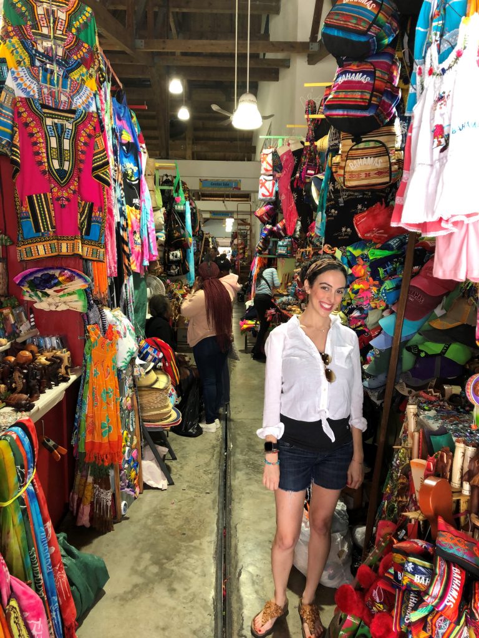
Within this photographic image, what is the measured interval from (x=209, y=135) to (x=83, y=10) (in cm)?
1479

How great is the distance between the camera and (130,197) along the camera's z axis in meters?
3.64

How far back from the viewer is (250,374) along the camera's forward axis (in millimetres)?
6629

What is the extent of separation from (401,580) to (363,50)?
2.35 meters

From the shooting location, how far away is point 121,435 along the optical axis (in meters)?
2.75

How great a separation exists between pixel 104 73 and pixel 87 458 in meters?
2.50

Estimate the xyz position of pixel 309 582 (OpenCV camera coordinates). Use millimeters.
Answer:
(342, 1288, 2160)

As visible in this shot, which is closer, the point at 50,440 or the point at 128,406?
the point at 50,440

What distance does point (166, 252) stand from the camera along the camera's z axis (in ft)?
21.2

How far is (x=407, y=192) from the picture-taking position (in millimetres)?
1399

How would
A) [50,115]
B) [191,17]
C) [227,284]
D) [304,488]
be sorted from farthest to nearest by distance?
[191,17] → [227,284] → [50,115] → [304,488]

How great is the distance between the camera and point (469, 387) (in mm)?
1620

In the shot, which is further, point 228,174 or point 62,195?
point 228,174

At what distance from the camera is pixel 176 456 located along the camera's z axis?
13.0ft

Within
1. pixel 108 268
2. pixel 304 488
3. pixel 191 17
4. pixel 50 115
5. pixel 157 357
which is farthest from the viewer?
pixel 191 17

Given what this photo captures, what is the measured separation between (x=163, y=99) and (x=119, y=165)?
8675 mm

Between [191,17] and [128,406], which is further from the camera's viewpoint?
[191,17]

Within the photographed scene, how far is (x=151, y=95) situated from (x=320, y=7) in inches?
319

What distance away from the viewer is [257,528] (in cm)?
297

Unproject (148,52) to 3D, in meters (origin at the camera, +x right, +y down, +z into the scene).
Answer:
(-1.83, -5.38, 8.95)

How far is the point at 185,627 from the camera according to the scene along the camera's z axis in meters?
2.16

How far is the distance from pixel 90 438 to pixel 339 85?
8.14ft

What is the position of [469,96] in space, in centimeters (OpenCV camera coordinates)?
(65, -62, 124)
